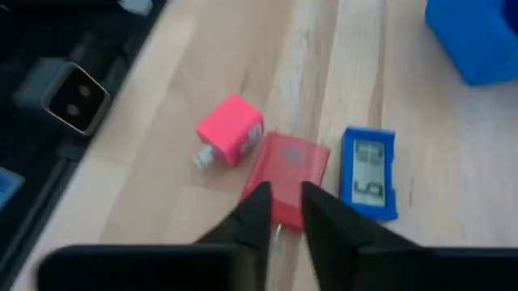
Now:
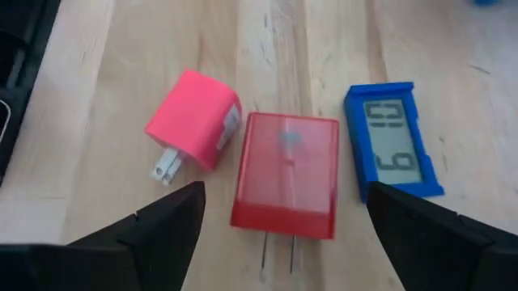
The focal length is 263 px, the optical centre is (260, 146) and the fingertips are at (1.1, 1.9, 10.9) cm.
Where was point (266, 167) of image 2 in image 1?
[271, 171]
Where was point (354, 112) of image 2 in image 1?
[347, 146]
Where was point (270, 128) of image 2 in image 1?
[281, 145]
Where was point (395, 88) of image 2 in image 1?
[380, 135]
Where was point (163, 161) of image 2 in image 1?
[203, 152]
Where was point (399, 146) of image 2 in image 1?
[374, 178]
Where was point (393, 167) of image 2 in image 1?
[366, 192]
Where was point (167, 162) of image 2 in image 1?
[205, 153]
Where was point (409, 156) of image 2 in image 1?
[380, 187]
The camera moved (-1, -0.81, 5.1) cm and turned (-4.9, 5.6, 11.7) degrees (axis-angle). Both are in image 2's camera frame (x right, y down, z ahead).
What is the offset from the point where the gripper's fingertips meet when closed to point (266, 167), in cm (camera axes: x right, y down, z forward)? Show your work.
In image 1: (271, 171)
Lens distortion: small
Without the rotation = (271, 171) rotated by (4.9, -5.6, -11.7) degrees = (248, 148)
Disparity in y = 148 − 167 = -19 px
Pixels from centre = 148 − 146 = 2 px
Depth = (focal length × move down − pixels from centre × move ahead) / disparity = (263 × (-0.81) − 2 × 5.1) / (-19) = (-213.03 − 10.2) / (-19) = -223.23 / (-19) = 11.7 cm
Right of the camera = (x − centre x) × depth / focal length = (266 − 260) × 11.7 / 263 = 0.3 cm
Down from the camera = (y − centre y) × depth / focal length = (167 − 146) × 11.7 / 263 = 0.9 cm
From the fingertips = (right, down, depth) − fingertips = (0.3, 0.9, 11.7) − (1.1, 1.9, 10.9) = (-0.8, -1.0, 0.8) cm
Between the fingers? maybe
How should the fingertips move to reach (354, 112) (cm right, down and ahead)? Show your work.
In image 1: (347, 146)
Lens distortion: small
Without the rotation = (347, 146) rotated by (4.9, -5.6, -11.7) degrees = (316, 109)
Disparity in x = 316 − 354 = -38 px
Pixels from centre = 316 − 260 = 56 px
Depth = (focal length × move right − pixels from centre × move ahead) / disparity = (263 × (-1) − 56 × 5.1) / (-38) = (-263 − 285.6) / (-38) = -548.6 / (-38) = 14.4 cm
Right of the camera = (x − centre x) × depth / focal length = (354 − 260) × 14.4 / 263 = 5.1 cm
Down from the camera = (y − centre y) × depth / focal length = (112 − 146) × 14.4 / 263 = -1.9 cm
From the fingertips = (right, down, depth) − fingertips = (5.1, -1.9, 14.4) − (1.1, 1.9, 10.9) = (4.0, -3.8, 3.5) cm
Between the fingers? no
